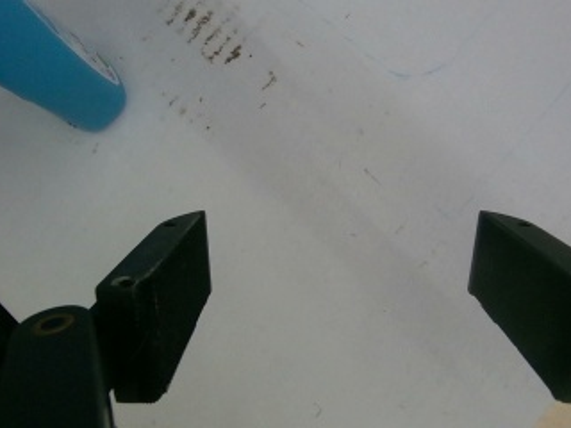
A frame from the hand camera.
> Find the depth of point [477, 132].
9.9 in
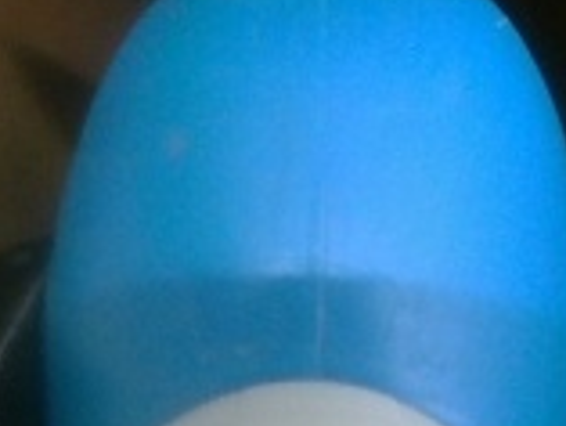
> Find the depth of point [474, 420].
2.8 in
